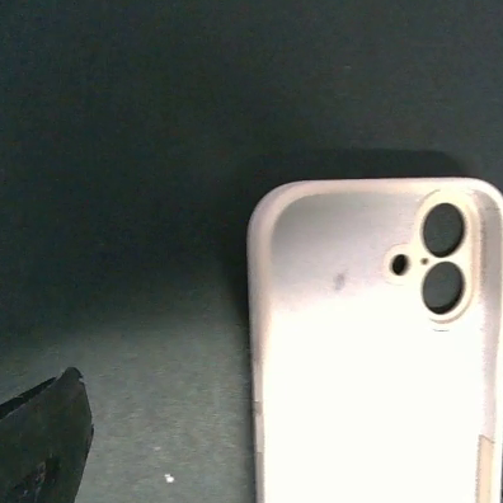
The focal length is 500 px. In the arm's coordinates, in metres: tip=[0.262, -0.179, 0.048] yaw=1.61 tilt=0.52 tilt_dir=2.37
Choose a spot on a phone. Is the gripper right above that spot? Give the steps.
Phone: at (379, 277)
Where the gripper would land: (262, 347)
Error right in the image ≈ 0.035 m
Error up in the image ≈ 0.017 m
Image right, in the arm's axes = (cos(yaw), sin(yaw)) = (cos(1.61), sin(1.61)) = (-0.039, 0.999)
Image up, in the arm's axes = (-sin(yaw), cos(yaw)) = (-0.999, -0.039)
Move = error right · image right + error up · image up = 0.035 · (-0.039, 0.999) + 0.017 · (-0.999, -0.039) = (-0.018, 0.034) m
New position = tip + move = (0.262, -0.179) + (-0.018, 0.034) = (0.244, -0.145) m
Distance to move = √((-0.018)² + 0.034²) = 0.038 m
Lined up (within 0.02 m)? 0.038 ≥ 0.02, so no
